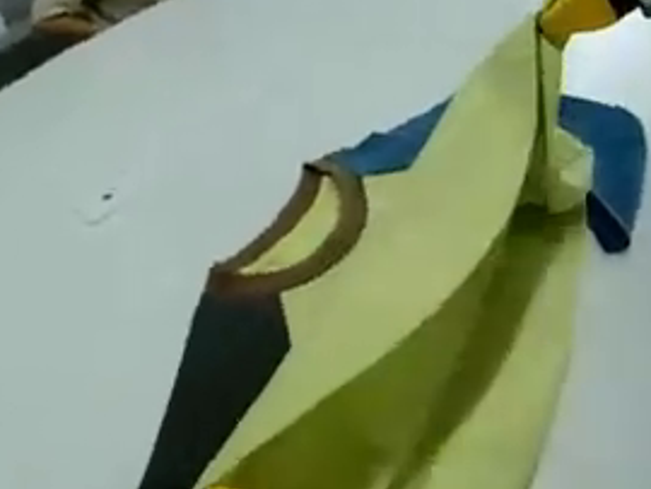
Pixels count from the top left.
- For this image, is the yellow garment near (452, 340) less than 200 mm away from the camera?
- No.
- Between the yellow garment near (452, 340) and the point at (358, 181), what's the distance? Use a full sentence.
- The real-world distance between the yellow garment near (452, 340) and the point at (358, 181) is approximately 161 mm.
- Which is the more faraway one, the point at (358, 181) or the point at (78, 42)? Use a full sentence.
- Given the point at (358, 181) and the point at (78, 42), the farther one from the lens is the point at (78, 42).
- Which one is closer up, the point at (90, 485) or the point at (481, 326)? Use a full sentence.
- Comparing the point at (90, 485) and the point at (481, 326), the smaller distance from the camera belongs to the point at (90, 485).
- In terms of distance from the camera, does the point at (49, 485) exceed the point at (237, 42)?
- No.
